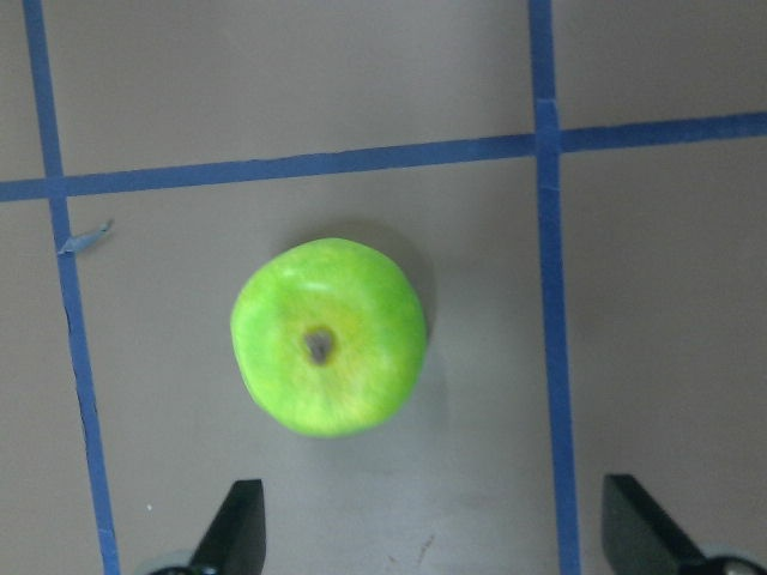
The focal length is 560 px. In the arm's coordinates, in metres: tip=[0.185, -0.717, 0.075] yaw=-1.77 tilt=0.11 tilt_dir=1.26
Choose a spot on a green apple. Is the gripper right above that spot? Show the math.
Green apple: at (328, 326)
Spot straight below the gripper: (436, 401)
Offset right in the image ≈ -0.040 m
Offset up in the image ≈ 0.039 m
Image right, in the arm's axes = (cos(yaw), sin(yaw)) = (cos(-1.77), sin(-1.77)) = (-0.198, -0.980)
Image up, in the arm's axes = (-sin(yaw), cos(yaw)) = (0.980, -0.198)
Move = offset right × image right + offset up × image up = -0.040 × (-0.198, -0.980) + 0.039 × (0.980, -0.198) = (0.046, 0.031) m
Target = tip + move = (0.185, -0.717) + (0.046, 0.031) = (0.231, -0.686) m
Distance to move = √(0.046² + 0.031²) = 0.055 m
Lined up (within 0.02 m)? 0.055 ≥ 0.02, so no
